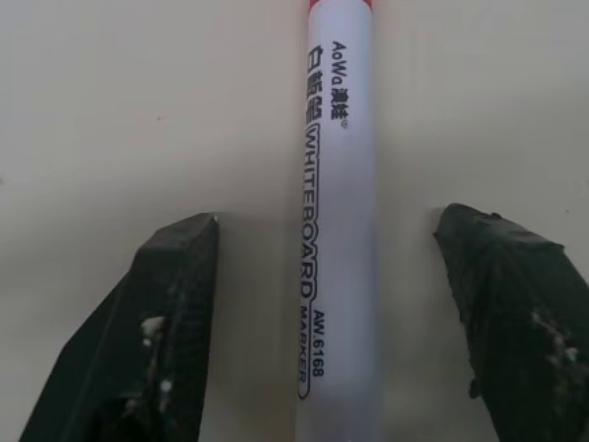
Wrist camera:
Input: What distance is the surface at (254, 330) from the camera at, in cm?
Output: 10.2
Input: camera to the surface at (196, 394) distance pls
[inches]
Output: 3.4
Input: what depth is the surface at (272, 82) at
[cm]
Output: 11.7
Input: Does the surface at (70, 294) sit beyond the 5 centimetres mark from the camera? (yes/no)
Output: Yes
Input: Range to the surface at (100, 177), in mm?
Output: 109
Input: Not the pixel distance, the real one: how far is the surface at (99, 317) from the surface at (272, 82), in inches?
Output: 2.6
